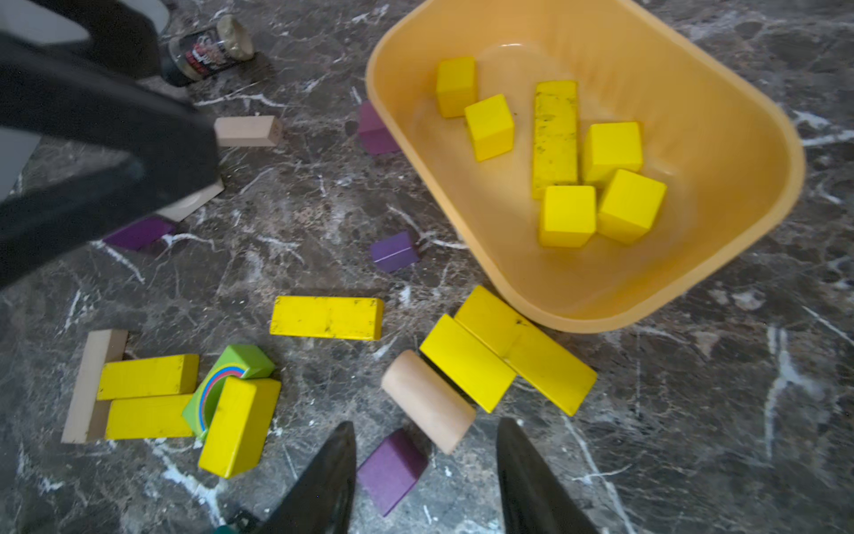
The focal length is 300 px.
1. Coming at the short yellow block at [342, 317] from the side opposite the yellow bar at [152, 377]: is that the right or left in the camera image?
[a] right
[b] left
[a]
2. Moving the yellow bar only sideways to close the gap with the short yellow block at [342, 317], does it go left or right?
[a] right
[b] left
[a]
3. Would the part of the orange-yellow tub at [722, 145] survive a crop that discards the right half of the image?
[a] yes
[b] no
[b]
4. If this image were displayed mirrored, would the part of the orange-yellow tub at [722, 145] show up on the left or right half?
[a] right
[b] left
[b]
